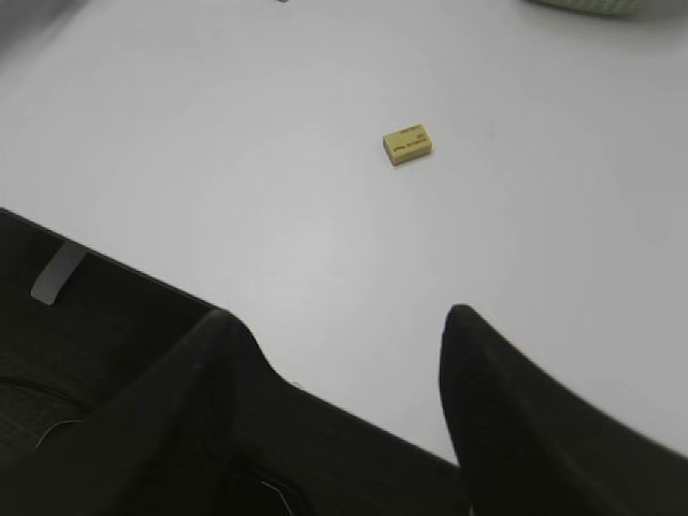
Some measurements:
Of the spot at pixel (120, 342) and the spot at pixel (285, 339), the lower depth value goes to the spot at pixel (285, 339).
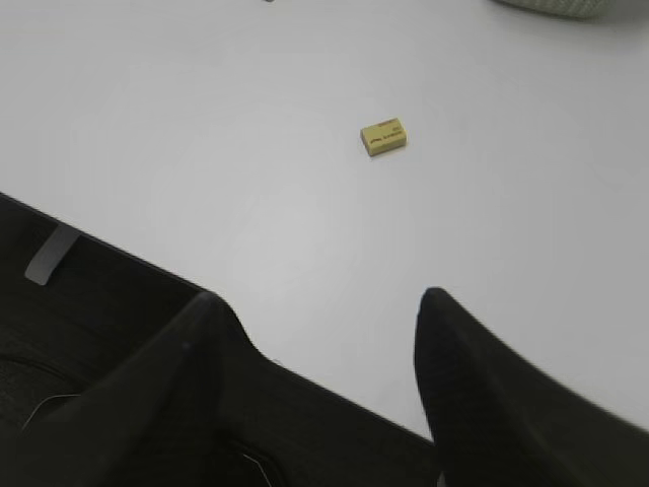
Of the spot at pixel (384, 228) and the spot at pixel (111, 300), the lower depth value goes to the spot at pixel (384, 228).
